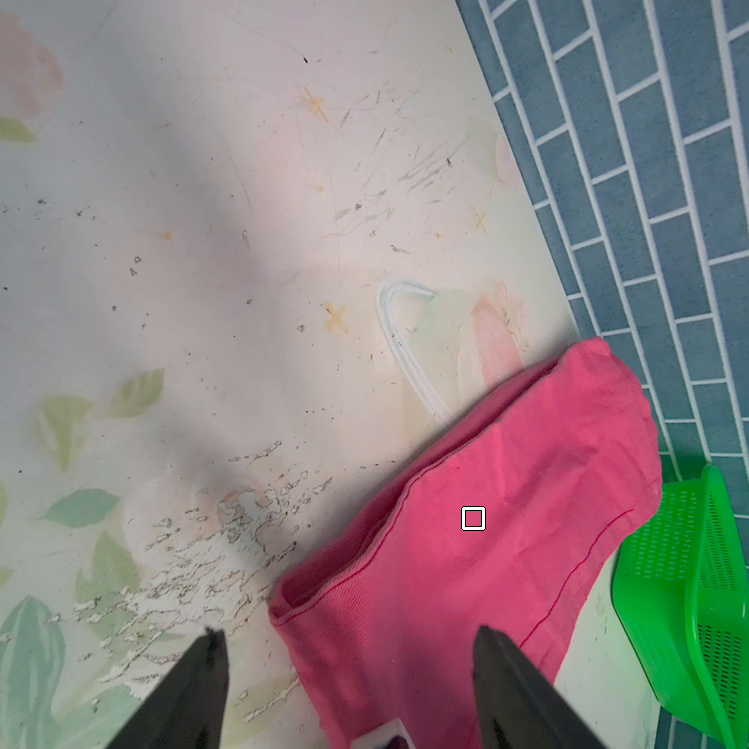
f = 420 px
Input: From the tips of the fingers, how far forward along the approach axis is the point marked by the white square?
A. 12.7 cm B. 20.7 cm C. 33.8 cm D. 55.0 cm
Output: B
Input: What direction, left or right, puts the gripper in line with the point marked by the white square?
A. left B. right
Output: B
